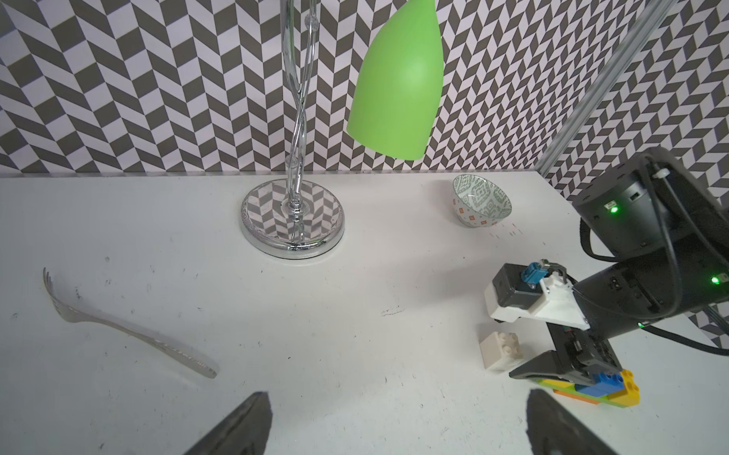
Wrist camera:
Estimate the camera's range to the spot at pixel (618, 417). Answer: It's roughly 11.9 in from the lens.
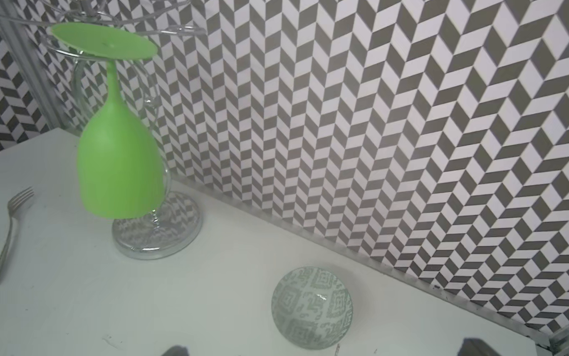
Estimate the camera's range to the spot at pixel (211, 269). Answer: It's roughly 18.4 in from the lens.
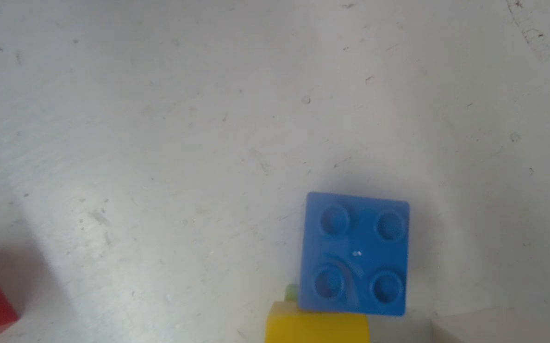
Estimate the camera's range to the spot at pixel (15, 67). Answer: It's roughly 4.9 in from the lens.
